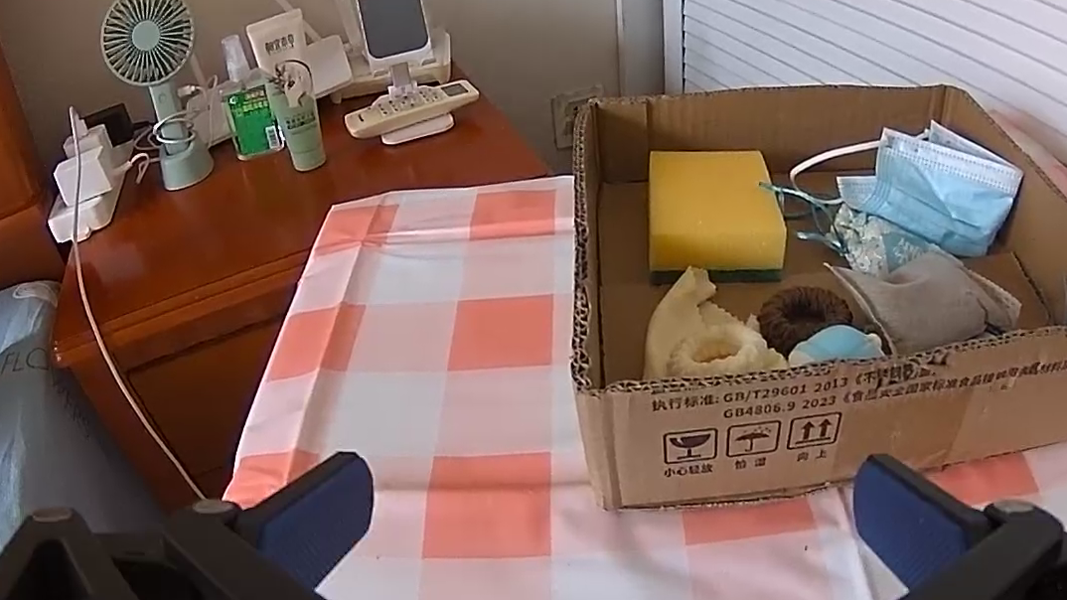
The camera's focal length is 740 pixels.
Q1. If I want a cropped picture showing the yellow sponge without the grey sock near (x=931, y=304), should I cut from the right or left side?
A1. right

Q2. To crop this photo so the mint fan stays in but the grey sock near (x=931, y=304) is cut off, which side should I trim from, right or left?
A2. right

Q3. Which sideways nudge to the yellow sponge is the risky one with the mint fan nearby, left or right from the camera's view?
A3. left

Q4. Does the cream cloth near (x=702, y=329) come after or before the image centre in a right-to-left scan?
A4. before

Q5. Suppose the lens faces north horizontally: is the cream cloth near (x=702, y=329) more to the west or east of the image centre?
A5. east

